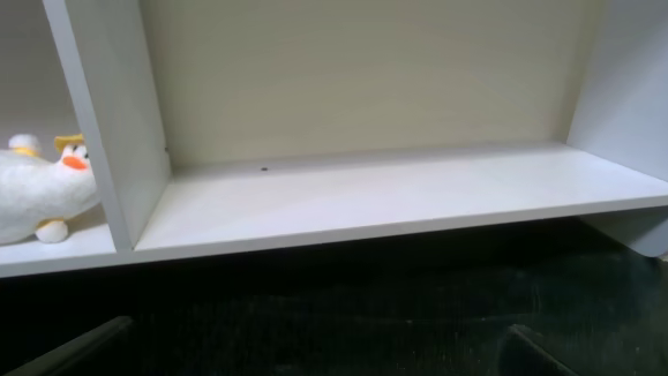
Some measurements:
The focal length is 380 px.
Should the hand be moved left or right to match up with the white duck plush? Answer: Left.
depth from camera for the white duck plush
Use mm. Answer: About 284mm.
